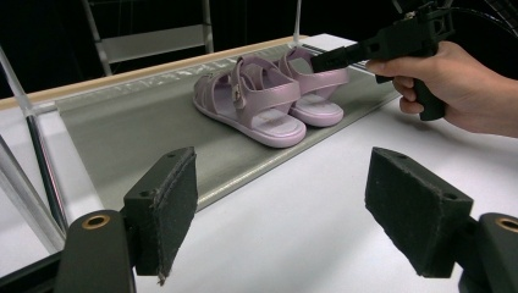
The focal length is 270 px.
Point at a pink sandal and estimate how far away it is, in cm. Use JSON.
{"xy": [251, 108], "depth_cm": 25.8}
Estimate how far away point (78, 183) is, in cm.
23.2
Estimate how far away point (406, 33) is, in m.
0.247
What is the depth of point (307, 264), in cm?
17.5
